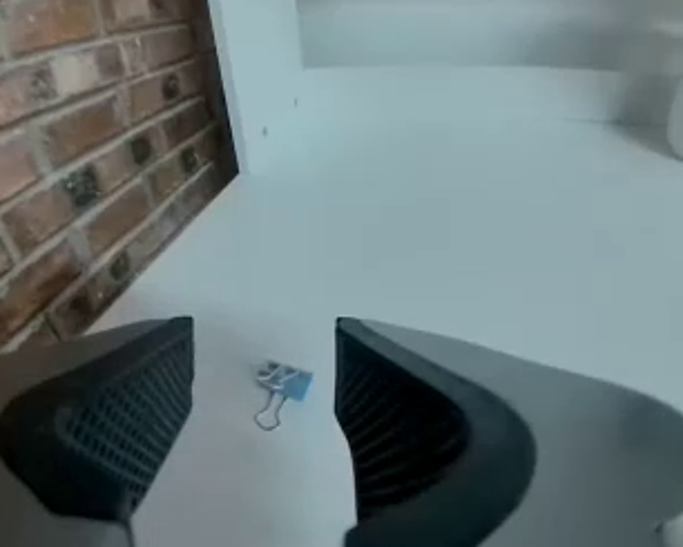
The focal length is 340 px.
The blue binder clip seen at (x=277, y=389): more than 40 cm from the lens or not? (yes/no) no
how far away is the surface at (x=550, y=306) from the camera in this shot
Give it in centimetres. 22.4 cm, roughly.
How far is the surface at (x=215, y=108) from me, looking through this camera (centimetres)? It's about 49.3 cm away.
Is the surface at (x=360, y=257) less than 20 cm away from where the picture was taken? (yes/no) no
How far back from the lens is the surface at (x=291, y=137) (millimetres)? About 443 mm from the camera.
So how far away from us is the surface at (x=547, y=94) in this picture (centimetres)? I'd estimate 43.1 cm.
